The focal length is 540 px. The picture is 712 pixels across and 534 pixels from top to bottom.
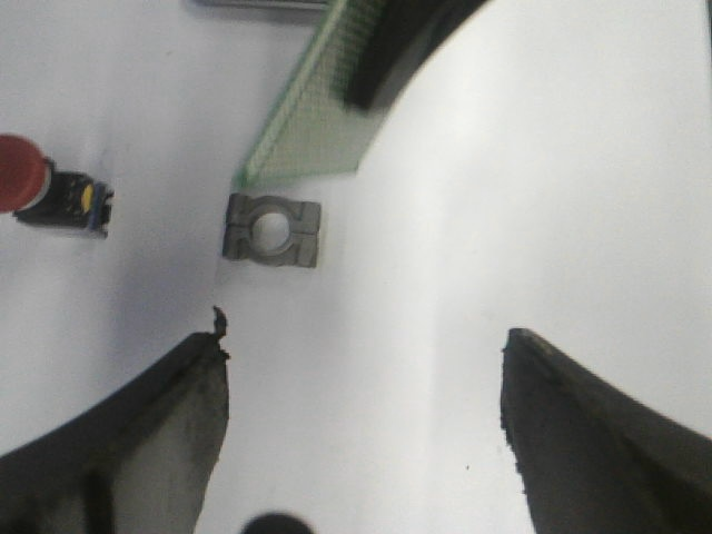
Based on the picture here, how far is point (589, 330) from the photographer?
303mm

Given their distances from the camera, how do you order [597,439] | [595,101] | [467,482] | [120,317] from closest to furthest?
[597,439] → [467,482] → [120,317] → [595,101]

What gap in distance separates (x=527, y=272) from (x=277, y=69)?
19.4 cm

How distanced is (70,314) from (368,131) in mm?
224

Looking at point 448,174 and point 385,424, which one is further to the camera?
point 448,174

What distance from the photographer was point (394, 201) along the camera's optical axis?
321 millimetres

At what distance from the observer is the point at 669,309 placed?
0.304 meters

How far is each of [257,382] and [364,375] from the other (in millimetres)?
59

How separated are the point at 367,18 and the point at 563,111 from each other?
0.233 m

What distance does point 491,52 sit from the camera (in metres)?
0.340

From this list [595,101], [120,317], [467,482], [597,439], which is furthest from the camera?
[595,101]

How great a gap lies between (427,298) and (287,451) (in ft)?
0.367

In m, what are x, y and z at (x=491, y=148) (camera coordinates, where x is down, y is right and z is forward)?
(-0.056, 0.080, 0.326)

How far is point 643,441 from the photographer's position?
72 millimetres

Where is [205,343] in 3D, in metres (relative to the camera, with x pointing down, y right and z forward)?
(0.020, -0.030, 0.107)

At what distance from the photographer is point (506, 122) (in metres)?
0.329

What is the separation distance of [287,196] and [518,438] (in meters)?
0.235

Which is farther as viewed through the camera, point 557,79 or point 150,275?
point 557,79

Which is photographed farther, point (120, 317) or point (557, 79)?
point (557, 79)

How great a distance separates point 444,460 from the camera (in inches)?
11.42

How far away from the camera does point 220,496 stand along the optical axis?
11.36 inches

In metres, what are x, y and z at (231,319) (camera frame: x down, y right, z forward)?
(0.044, -0.070, 0.308)

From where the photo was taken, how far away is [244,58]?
1.123 feet
